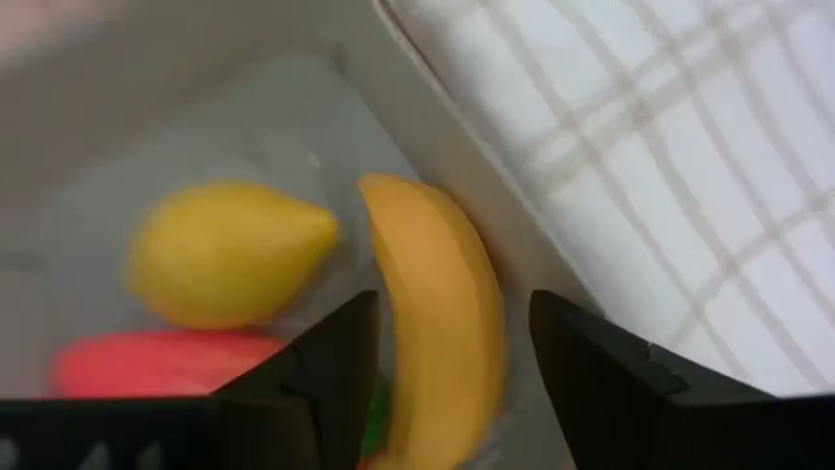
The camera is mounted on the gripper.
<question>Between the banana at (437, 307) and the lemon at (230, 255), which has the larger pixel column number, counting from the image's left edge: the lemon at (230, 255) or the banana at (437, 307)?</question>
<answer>The banana</answer>
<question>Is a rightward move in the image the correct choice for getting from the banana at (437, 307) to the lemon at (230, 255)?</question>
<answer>No</answer>
